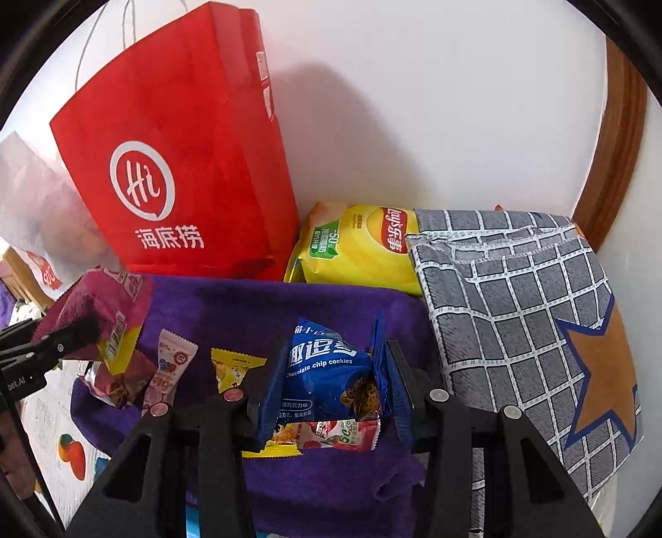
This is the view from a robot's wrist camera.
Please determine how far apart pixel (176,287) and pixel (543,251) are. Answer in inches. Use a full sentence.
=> Pixel (543,251) lies at a distance from pixel (176,287) of about 16.1 inches.
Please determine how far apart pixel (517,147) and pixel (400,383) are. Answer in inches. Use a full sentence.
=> Pixel (400,383) lies at a distance from pixel (517,147) of about 12.9 inches.
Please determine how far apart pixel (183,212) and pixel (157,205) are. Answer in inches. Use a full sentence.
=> Pixel (157,205) lies at a distance from pixel (183,212) of about 1.1 inches.
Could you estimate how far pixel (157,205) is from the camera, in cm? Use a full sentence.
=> In this image, the depth of pixel (157,205) is roughly 17.8 centimeters.
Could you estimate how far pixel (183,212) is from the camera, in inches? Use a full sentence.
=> The camera is separated from pixel (183,212) by 7.2 inches.
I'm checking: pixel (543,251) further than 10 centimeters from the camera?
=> yep
